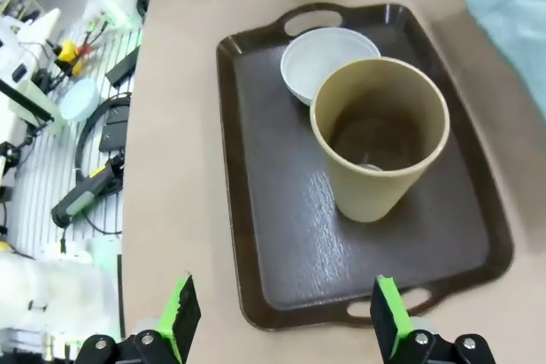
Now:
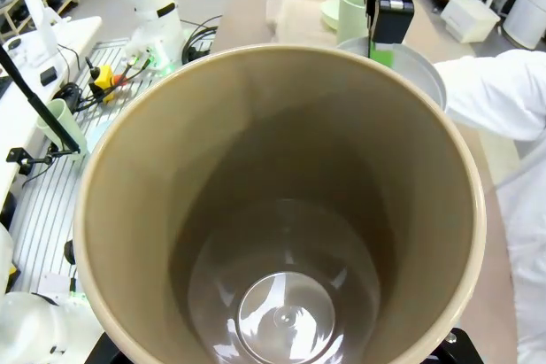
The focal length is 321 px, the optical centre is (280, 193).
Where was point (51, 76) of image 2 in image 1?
[21, 71]
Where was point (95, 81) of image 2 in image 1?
[59, 57]
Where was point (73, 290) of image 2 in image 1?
[63, 251]
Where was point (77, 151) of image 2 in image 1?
[51, 119]
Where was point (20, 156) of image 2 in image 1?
[5, 149]
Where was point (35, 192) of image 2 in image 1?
[26, 177]
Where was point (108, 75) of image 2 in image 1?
[71, 48]
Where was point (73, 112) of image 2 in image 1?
[46, 93]
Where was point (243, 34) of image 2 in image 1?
out of view
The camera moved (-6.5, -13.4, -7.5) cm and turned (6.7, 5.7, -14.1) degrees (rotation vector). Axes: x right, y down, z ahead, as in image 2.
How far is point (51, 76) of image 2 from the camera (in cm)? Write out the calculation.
Match in image 1: (21, 71)
Lens distortion: too large to triangulate
Depth ~ 75.8 cm
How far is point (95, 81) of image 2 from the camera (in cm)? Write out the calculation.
Match in image 1: (59, 57)
Lens distortion: too large to triangulate
Depth ~ 73.4 cm
